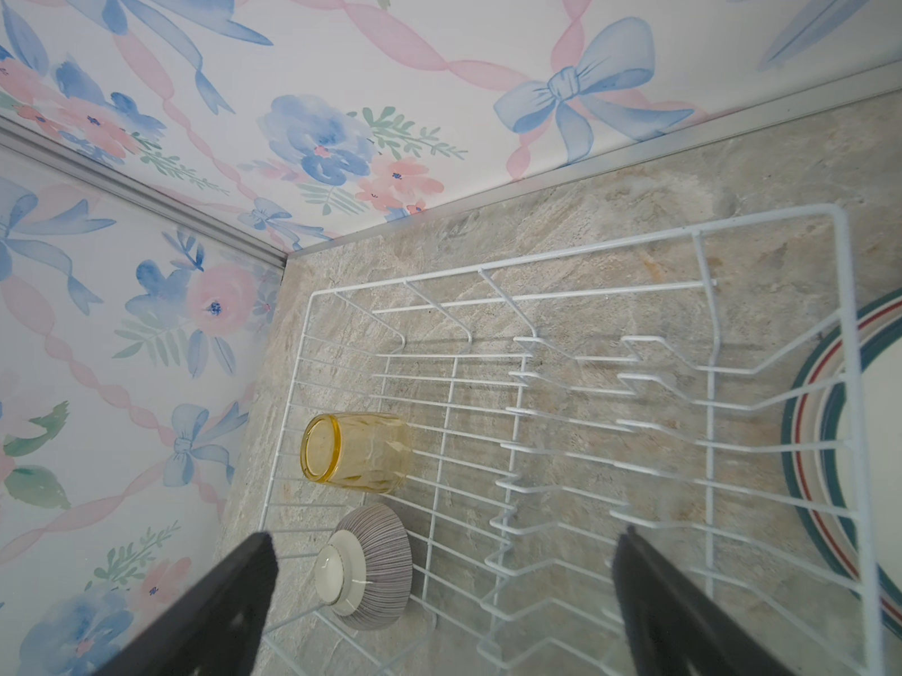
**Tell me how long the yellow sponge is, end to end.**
not found

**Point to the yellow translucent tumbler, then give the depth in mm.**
(357,454), 368 mm

